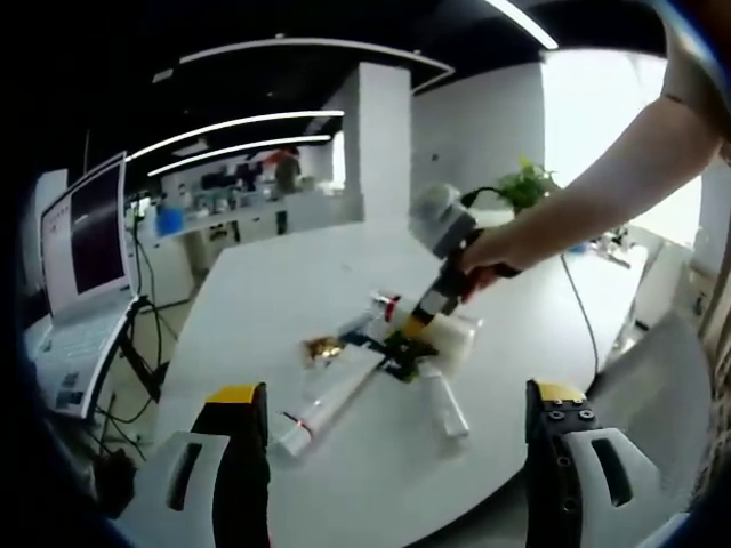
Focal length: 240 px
the spot at pixel (451,169) distance from lens - 294 cm
viewer distance to the spot at pixel (433,129) - 296 cm
spatial distance the plant @ (522,183) to the round white table @ (274,285) - 107 cm
the round white table @ (274,285) camera range - 56 cm
nearer to lens (the tube @ (326,402) / the plant @ (522,183)) - the tube
the spot at pixel (414,90) observed depth - 293 cm
more remote of the spot at pixel (585,303) and the spot at pixel (521,177) - the spot at pixel (521,177)
